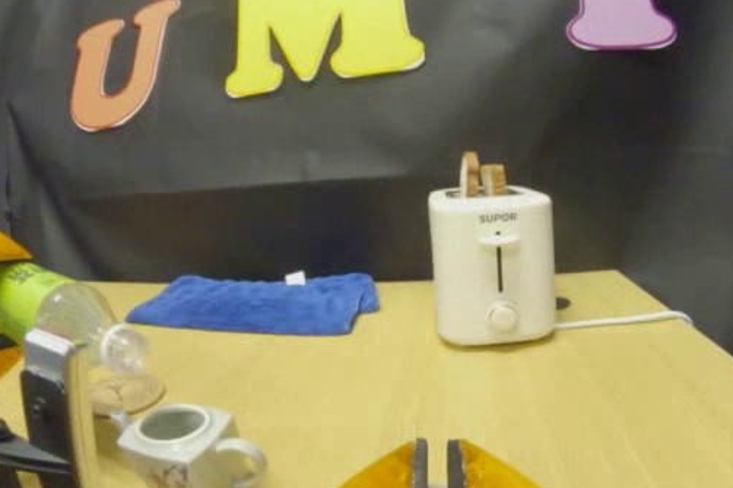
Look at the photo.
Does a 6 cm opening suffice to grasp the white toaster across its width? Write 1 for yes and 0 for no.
0
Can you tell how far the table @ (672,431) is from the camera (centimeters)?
Approximately 29.2 cm
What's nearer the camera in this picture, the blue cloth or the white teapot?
The white teapot
